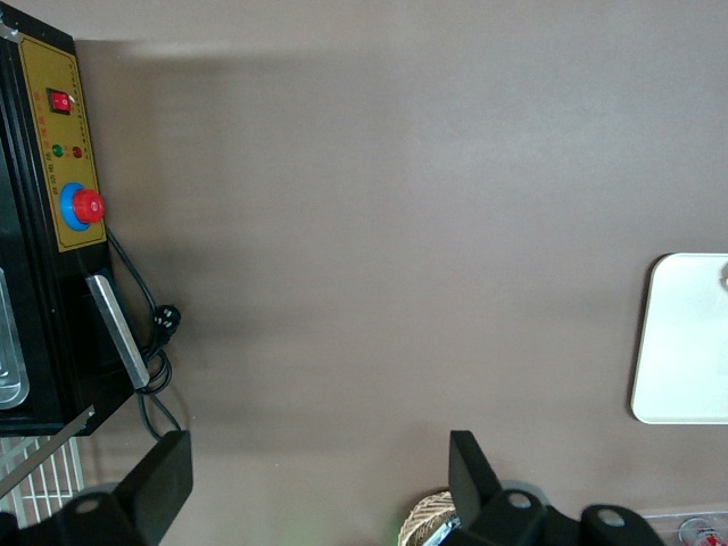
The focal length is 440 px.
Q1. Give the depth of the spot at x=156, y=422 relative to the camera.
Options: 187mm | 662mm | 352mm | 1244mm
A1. 662mm

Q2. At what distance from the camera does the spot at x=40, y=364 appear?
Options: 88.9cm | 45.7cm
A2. 45.7cm

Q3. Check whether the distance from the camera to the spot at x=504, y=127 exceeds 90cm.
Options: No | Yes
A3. No

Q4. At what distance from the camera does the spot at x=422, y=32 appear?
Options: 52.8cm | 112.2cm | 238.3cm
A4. 52.8cm

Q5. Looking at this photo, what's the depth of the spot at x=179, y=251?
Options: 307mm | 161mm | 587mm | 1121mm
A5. 587mm

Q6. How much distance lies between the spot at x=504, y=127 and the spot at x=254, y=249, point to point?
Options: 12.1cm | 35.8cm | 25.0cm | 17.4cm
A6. 35.8cm

